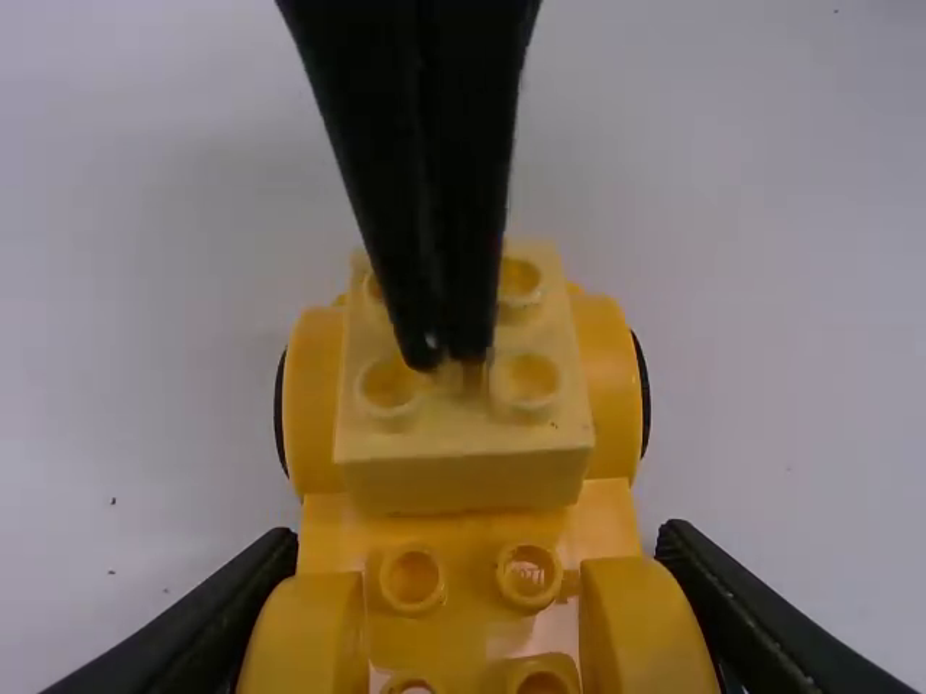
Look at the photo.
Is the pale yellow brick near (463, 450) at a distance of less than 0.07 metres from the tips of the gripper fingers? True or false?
true
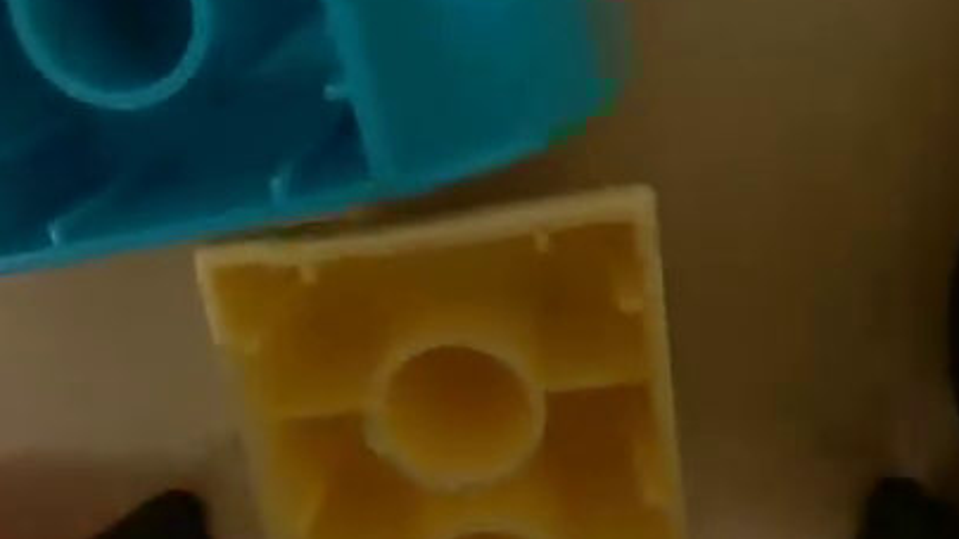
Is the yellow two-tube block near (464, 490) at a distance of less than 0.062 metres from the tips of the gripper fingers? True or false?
true
